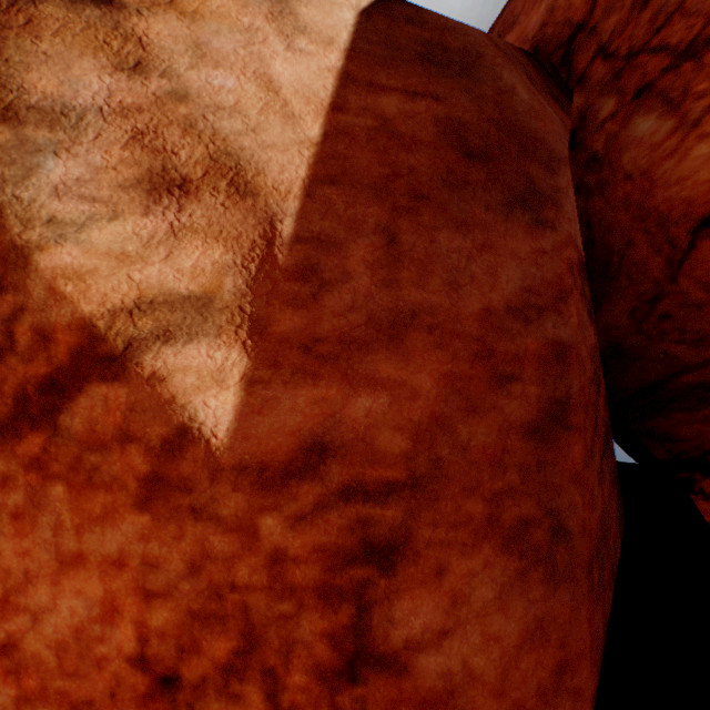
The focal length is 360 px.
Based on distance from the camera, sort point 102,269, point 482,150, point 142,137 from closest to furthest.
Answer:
point 102,269 < point 142,137 < point 482,150

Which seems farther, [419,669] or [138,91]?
[138,91]

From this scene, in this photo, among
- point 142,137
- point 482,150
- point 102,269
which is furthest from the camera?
point 482,150

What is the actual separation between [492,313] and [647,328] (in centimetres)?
351

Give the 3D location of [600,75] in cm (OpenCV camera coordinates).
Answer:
(277, -315, 400)

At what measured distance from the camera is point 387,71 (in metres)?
2.21

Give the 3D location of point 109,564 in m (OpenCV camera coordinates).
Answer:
(-1.15, 0.98, 1.66)

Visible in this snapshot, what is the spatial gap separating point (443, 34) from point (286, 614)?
11.5ft

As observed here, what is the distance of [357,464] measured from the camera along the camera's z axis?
173 cm

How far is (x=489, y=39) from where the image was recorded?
2533mm

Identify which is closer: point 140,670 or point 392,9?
point 140,670

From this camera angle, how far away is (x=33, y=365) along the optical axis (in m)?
1.62

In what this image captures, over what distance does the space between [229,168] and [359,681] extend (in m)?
2.61

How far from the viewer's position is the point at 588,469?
228cm

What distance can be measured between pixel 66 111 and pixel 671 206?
207 inches

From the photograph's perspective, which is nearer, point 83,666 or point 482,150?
point 83,666

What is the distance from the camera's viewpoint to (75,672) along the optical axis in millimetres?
1703

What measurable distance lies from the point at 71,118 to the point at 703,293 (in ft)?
18.0

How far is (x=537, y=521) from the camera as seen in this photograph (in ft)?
6.42

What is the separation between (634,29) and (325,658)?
6.04 meters

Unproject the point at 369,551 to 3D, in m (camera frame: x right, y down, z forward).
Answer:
(0.07, 0.93, 1.68)

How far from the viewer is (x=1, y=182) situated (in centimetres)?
162

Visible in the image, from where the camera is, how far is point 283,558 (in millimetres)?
1611
